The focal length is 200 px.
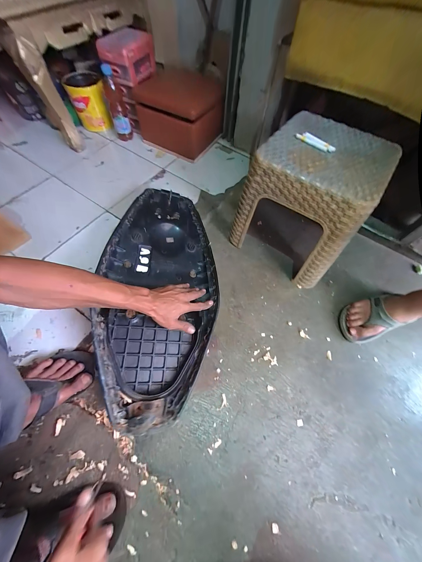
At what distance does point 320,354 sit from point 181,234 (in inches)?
20.75

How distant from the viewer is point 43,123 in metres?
0.91

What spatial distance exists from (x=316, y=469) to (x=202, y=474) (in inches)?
9.44

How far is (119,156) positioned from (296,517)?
121.1cm

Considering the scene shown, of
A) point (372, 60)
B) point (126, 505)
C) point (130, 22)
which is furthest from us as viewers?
point (130, 22)

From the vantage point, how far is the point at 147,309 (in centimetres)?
44.3

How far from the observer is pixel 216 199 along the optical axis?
78.1 cm

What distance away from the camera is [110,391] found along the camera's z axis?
15.91 inches

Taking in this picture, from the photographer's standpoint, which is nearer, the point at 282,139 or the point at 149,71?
the point at 282,139

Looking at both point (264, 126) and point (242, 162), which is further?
point (242, 162)

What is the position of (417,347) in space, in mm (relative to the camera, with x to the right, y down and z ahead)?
(563, 182, 559)

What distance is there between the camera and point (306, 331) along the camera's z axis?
569 mm

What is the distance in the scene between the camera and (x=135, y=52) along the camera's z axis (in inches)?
28.60

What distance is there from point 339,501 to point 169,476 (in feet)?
1.14

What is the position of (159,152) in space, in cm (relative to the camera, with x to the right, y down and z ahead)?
(-21.8, -54.1, 86.0)

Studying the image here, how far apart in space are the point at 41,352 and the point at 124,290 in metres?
0.31

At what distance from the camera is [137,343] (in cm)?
46.9

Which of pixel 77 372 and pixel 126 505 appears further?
pixel 77 372

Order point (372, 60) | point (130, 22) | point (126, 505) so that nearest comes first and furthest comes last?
point (126, 505), point (372, 60), point (130, 22)

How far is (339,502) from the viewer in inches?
16.20

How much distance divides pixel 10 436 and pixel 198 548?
1.304 ft

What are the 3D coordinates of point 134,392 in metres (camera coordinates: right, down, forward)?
(-0.162, 0.234, 0.431)

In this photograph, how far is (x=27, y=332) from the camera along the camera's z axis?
1.743ft
